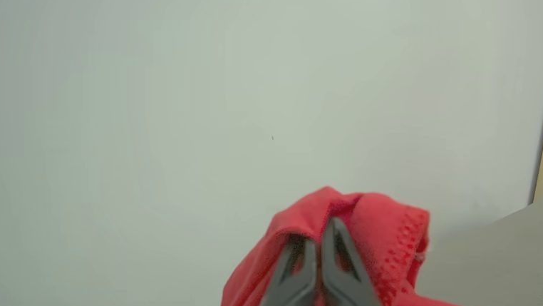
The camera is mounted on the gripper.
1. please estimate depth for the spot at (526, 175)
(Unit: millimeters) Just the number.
1348
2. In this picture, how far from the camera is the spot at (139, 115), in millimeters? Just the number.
584
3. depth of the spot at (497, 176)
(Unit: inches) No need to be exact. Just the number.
48
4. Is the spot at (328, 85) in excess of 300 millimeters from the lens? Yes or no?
yes
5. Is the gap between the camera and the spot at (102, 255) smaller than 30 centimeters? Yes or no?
no
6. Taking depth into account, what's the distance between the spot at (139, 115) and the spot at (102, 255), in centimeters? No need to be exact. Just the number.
23
